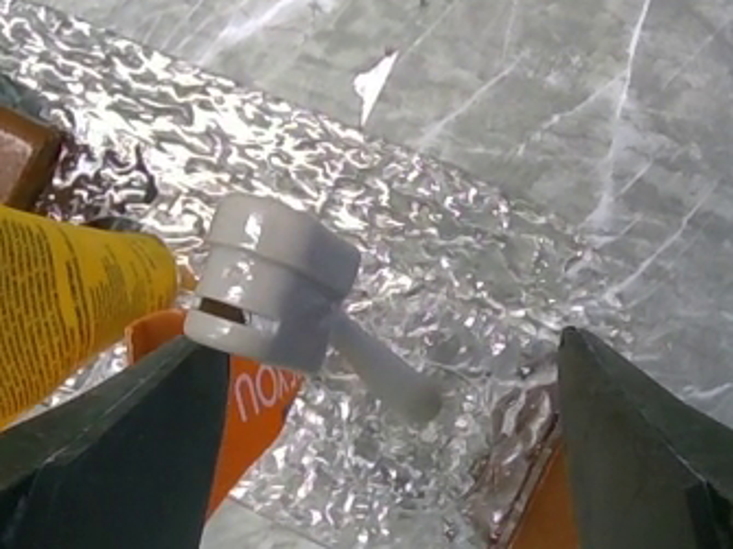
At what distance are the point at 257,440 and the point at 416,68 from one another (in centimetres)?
16.6

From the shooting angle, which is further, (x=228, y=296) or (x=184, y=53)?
(x=184, y=53)

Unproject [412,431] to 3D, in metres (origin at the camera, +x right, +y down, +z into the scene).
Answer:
(0.016, 0.055, 0.305)

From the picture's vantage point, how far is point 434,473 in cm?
30.4

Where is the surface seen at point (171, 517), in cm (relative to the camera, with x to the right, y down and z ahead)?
(-2.7, 3.3, 12.2)

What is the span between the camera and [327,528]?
30.6cm

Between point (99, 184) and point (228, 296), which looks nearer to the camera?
point (228, 296)

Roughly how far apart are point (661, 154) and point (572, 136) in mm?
33

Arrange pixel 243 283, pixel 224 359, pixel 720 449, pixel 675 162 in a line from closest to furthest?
pixel 720 449, pixel 243 283, pixel 224 359, pixel 675 162

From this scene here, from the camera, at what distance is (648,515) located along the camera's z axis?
0.293ft

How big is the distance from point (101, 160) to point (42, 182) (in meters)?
0.08

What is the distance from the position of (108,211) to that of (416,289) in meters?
0.11

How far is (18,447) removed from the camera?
0.312 feet

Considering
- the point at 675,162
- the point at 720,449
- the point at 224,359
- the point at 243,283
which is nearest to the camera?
the point at 720,449

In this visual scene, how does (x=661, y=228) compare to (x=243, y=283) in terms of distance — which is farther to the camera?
(x=661, y=228)

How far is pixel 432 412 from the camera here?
304mm

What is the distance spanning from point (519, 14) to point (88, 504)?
0.26 meters

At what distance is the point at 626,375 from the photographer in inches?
4.64

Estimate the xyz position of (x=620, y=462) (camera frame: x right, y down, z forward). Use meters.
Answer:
(0.030, 0.022, 0.102)

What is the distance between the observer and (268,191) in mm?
305

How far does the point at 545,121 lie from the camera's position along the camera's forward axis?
11.92 inches

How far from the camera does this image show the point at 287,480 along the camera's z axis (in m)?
0.31

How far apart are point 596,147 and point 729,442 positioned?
0.731 feet
